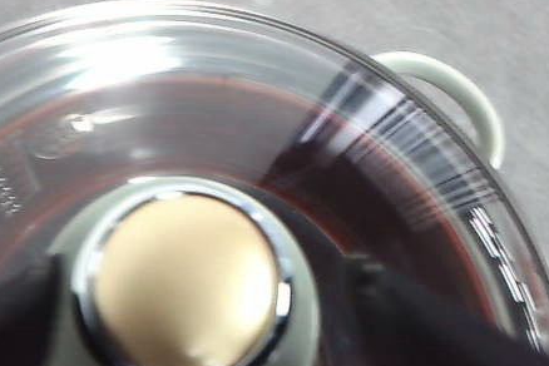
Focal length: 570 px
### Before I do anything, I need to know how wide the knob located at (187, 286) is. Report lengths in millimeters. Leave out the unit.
39

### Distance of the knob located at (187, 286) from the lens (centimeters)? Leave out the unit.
12.2

